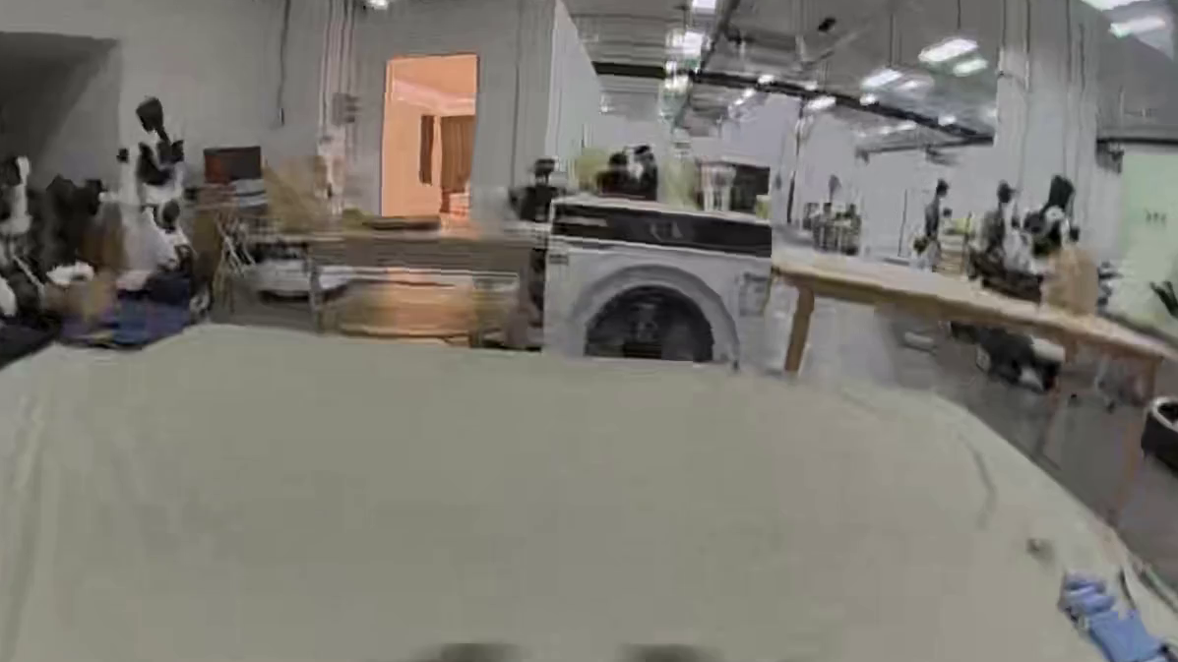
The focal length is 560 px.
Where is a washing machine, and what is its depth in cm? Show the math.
Position in the image: (642, 278)
Opposite edges: (546, 273), (770, 287)
Span in pixels = √((770 − 546)² + (287 − 273)²) = 224 px
Actual span ≈ 58.0 cm
Distance from the camera = focal length × actual span / span in pixels = 560 × 58.0 / 224 = 145.0 cm
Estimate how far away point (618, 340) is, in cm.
149.2
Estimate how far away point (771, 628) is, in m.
0.413
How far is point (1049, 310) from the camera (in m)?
1.489
